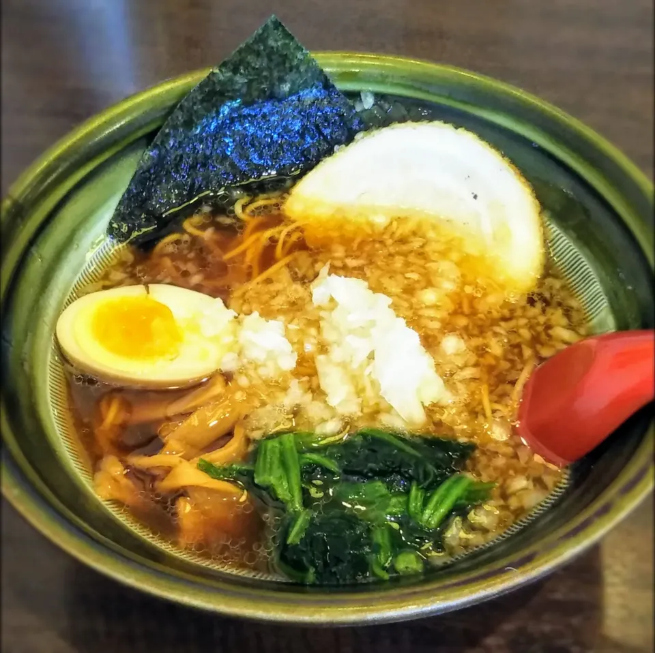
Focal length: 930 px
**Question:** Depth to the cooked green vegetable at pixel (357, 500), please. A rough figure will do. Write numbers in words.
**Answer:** Twenty-eight centimetres.

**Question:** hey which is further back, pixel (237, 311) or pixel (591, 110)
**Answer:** Pixel (591, 110).

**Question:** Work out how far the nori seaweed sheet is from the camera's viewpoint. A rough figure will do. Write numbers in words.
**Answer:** Thirty-three centimetres.

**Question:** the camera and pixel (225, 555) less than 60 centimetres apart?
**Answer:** Yes.

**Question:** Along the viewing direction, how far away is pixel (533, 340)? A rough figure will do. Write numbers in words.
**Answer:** Thirty-one centimetres.

